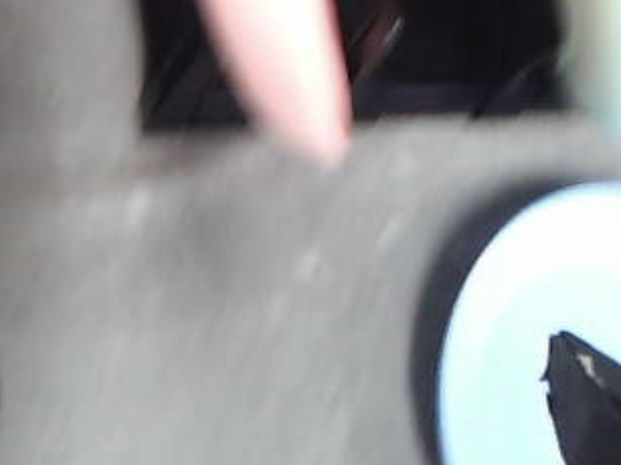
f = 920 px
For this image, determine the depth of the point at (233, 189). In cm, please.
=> Maybe 37.3 cm.
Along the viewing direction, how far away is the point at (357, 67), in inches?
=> About 14.3 in.
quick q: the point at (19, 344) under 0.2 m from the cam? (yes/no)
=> No
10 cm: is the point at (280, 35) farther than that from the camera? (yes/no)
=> Yes
